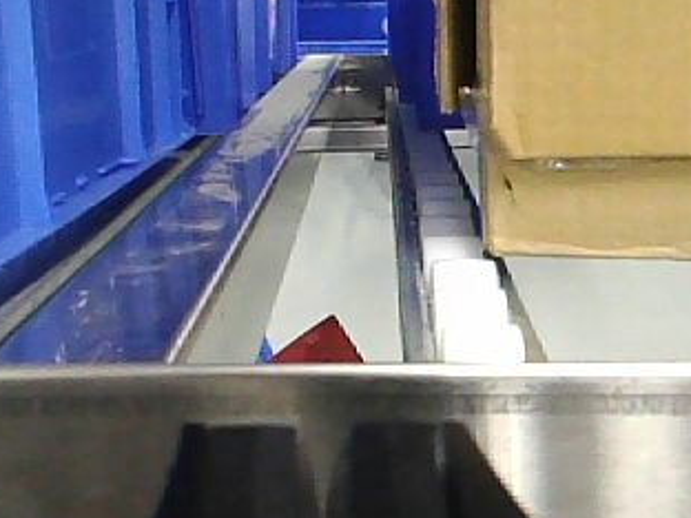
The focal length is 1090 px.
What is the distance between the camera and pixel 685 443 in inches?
8.57

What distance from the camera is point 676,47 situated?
1.117ft

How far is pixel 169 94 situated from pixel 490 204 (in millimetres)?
294

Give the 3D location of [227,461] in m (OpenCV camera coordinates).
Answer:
(-0.011, 0.019, 0.102)

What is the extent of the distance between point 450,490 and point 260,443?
19 millimetres

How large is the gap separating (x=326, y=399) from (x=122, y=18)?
1.128 ft

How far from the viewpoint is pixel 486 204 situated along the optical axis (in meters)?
0.380

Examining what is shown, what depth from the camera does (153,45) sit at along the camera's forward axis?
0.592 meters

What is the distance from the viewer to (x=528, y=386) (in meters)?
0.222

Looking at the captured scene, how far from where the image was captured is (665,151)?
34.9cm

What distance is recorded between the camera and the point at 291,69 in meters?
1.026

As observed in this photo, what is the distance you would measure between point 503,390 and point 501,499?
0.404ft

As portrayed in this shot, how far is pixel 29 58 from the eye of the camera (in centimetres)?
38.2

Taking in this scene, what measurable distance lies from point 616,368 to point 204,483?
0.139 meters

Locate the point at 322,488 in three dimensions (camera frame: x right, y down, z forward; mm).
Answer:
(-5, 47, 227)

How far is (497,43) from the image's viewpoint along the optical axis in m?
0.344

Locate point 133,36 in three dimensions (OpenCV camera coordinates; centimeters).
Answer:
(-10.6, -11.2, 53.9)
